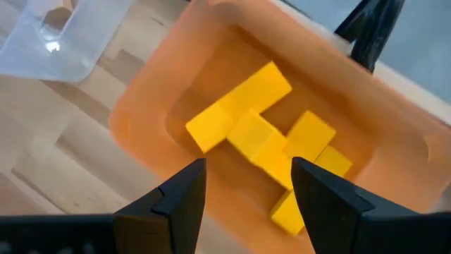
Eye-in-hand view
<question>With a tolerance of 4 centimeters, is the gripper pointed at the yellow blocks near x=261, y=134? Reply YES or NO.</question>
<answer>YES.</answer>
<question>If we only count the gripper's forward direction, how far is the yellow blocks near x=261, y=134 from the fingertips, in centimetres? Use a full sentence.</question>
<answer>Along where the gripper points, the separation between its tips and the yellow blocks near x=261, y=134 is 7.2 centimeters.</answer>
